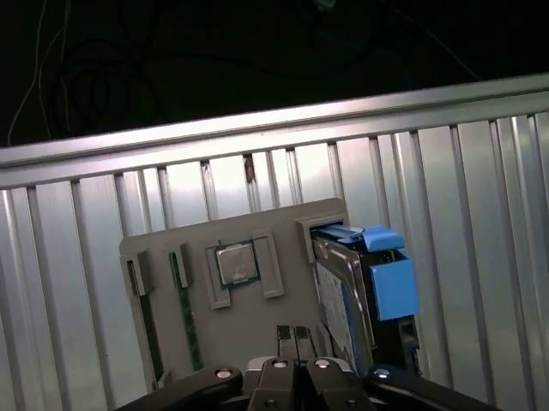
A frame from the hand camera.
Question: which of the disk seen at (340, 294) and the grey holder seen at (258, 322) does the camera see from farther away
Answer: grey holder

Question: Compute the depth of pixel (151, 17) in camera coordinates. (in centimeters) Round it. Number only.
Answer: 108

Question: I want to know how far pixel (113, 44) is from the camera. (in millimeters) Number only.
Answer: 1083

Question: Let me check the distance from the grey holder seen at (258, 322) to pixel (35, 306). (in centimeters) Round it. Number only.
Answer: 20

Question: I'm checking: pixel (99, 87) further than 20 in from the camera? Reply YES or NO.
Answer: YES

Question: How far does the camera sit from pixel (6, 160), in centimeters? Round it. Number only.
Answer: 30

